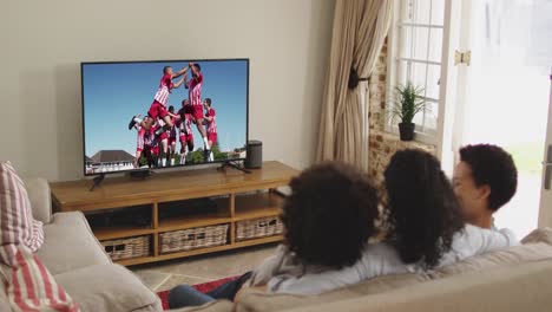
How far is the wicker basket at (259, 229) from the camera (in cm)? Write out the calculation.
Edges: (235, 231), (282, 224)
Actual span ~ 31.3 cm
Apparent span = sqrt((282 - 235)**2 + (231 - 224)**2) = 48 px
Focal length ~ 720 px
Distance from the camera = focal length * actual span / apparent span = 720 * 31.3 / 48 = 469.5 cm
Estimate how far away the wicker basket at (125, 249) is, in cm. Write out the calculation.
Edges: (104, 250), (150, 243)
Actual span ~ 27.7 cm
Apparent span = sqrt((150 - 104)**2 + (250 - 243)**2) = 47 px
Distance from the camera = focal length * actual span / apparent span = 720 * 27.7 / 47 = 424.3 cm
